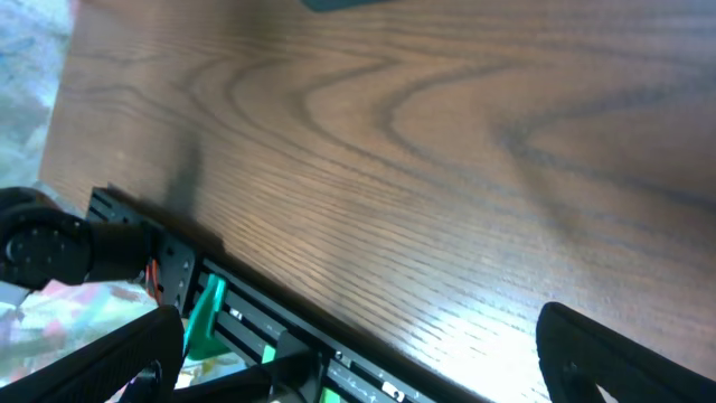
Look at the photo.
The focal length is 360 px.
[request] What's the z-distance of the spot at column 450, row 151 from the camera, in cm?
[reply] I'd say 24.3cm.
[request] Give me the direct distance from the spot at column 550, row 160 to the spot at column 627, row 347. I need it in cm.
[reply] It comes to 16.0cm.
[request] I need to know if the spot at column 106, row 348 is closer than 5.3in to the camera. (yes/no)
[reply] yes
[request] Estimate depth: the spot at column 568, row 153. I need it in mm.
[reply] It's roughly 202mm from the lens.
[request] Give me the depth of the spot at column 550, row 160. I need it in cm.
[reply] Roughly 20.7cm from the viewpoint.
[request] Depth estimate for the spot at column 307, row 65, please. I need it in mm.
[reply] It's roughly 331mm from the lens.
